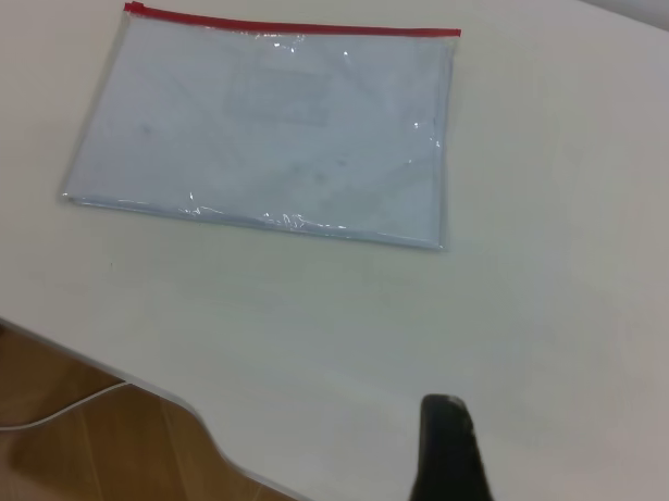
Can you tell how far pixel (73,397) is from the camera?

~1183 millimeters

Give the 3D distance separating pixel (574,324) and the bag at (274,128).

~300 millimeters

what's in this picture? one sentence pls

A clear plastic zip pouch with a red zipper lies on a white table, with a dark gripper part poking in at the bottom edge.

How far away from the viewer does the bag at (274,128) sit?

~590 millimeters

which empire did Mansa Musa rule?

The Mali Empire

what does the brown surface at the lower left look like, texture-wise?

It has a wood-grain look.

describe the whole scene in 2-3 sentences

A white tabletop fills most of the view, with a transparent pouch with a red zip lying flat near the top left. Below the table edge at the lower left there's a brown wood-look surface with a thin white cable on it. A dark gripper finger shows at the bottom.

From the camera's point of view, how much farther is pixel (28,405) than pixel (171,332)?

~687 millimeters

